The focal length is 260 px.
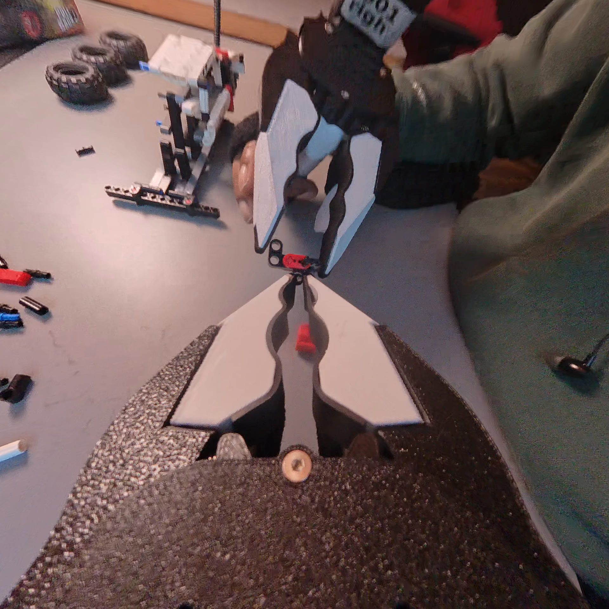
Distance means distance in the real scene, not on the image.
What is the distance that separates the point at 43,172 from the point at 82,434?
0.251m

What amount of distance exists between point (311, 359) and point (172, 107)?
264 millimetres

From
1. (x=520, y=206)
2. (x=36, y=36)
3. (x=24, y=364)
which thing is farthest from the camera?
(x=36, y=36)

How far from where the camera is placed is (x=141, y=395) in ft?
0.236

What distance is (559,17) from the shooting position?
228 mm

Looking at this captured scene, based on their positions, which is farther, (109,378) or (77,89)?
(77,89)

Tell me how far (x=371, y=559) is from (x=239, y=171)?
18.1 centimetres

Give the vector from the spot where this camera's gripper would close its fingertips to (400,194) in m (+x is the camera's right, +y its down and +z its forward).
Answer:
(0.112, -0.114, 0.147)

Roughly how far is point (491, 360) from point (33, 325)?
339 mm

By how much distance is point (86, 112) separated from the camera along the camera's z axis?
11.68 inches

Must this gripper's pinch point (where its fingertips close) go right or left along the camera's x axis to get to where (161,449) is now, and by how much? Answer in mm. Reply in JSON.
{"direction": "left", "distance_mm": 33}

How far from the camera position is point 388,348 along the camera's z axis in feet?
0.285

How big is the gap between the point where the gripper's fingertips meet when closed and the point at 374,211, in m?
0.193

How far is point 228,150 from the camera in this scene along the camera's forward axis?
0.308 m

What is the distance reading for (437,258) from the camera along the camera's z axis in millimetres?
278

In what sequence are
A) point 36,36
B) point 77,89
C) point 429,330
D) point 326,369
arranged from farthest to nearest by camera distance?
point 36,36 → point 77,89 → point 429,330 → point 326,369

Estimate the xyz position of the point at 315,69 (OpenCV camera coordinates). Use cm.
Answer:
(0.6, -14.1, 15.3)

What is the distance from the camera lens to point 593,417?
15.3cm

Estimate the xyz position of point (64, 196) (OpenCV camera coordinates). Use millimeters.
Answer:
(-220, -98, 234)

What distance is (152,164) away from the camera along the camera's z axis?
27.5cm

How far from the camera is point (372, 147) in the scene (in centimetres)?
16.9

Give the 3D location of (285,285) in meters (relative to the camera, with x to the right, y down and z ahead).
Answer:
(-0.009, -0.009, 0.123)

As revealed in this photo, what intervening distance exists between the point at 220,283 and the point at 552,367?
251 mm

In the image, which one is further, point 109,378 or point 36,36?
point 36,36

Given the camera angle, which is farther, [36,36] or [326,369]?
[36,36]

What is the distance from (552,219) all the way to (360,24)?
20.4 cm

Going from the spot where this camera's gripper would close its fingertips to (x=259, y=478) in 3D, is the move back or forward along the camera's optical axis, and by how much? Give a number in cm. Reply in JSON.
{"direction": "back", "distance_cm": 10.2}
